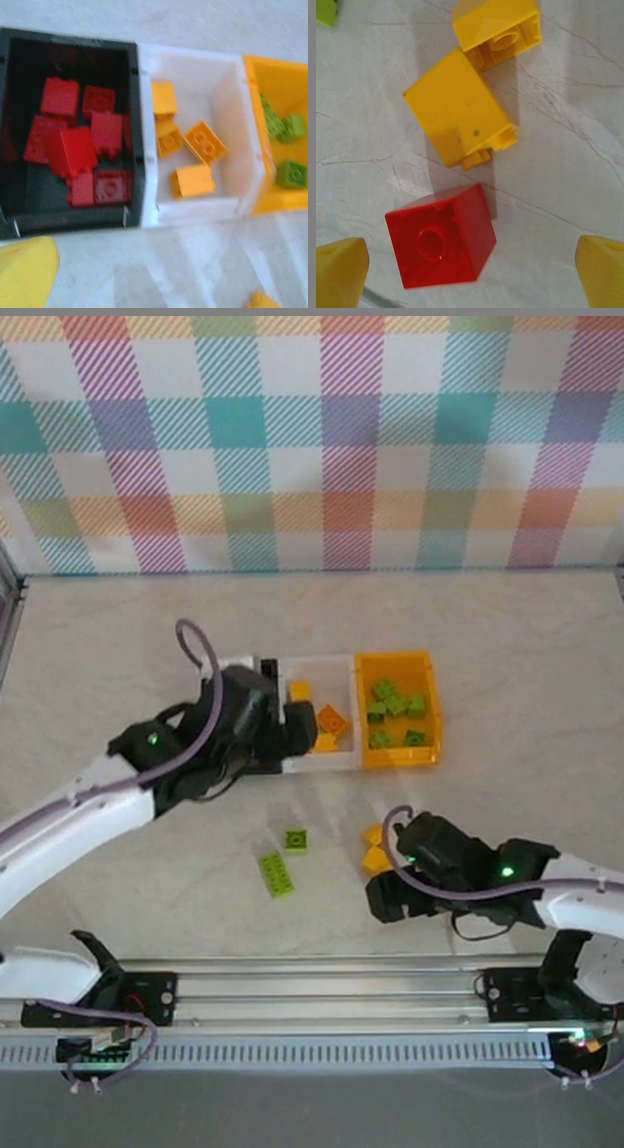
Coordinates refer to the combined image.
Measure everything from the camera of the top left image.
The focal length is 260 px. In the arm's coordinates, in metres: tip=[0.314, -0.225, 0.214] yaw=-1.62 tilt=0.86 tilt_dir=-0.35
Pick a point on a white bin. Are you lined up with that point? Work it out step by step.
White bin: pixel (193, 207)
Where the gripper would land if lowered vertically: (123, 247)
Offset right in the image ≈ 0.061 m
Offset up in the image ≈ 0.039 m
Image right, in the arm's axes = (cos(yaw), sin(yaw)) = (cos(-1.62), sin(-1.62)) = (-0.049, -0.999)
Image up, in the arm's axes = (-sin(yaw), cos(yaw)) = (0.999, -0.049)
Move = offset right * image right + offset up * image up = 0.061 * (-0.049, -0.999) + 0.039 * (0.999, -0.049) = (0.036, -0.063) m
Goal = tip + move = (0.314, -0.225) + (0.036, -0.063) = (0.350, -0.288) m
Length of the move = sqrt(0.036^2 + (-0.063)^2) = 0.073 m
Lined up (within 0.02 m)? 0.073 >= 0.02, so no
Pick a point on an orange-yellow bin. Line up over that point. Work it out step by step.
Orange-yellow bin: pixel (303, 192)
Where the gripper would land if lowered vertically: (123, 247)
Offset right in the image ≈ 0.199 m
Offset up in the image ≈ 0.061 m
Image right, in the arm's axes = (cos(yaw), sin(yaw)) = (cos(-1.62), sin(-1.62)) = (-0.049, -0.999)
Image up, in the arm's axes = (-sin(yaw), cos(yaw)) = (0.999, -0.049)
Move = offset right * image right + offset up * image up = 0.199 * (-0.049, -0.999) + 0.061 * (0.999, -0.049) = (0.051, -0.202) m
Goal = tip + move = (0.314, -0.225) + (0.051, -0.202) = (0.365, -0.427) m
Length of the move = sqrt(0.051^2 + (-0.202)^2) = 0.208 m
Lined up before the move (within 0.02 m)? 0.208 >= 0.02, so no
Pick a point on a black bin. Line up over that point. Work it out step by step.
Black bin: pixel (5, 192)
Where the gripper would land if lowered vertically: (123, 247)
Offset right in the image ≈ -0.104 m
Offset up in the image ≈ 0.042 m
Image right, in the arm's axes = (cos(yaw), sin(yaw)) = (cos(-1.62), sin(-1.62)) = (-0.049, -0.999)
Image up, in the arm's axes = (-sin(yaw), cos(yaw)) = (0.999, -0.049)
Move = offset right * image right + offset up * image up = -0.104 * (-0.049, -0.999) + 0.042 * (0.999, -0.049) = (0.047, 0.102) m
Goal = tip + move = (0.314, -0.225) + (0.047, 0.102) = (0.361, -0.123) m
Length of the move = sqrt(0.047^2 + 0.102^2) = 0.112 m
Lined up before the move (within 0.02 m)? 0.112 >= 0.02, so no
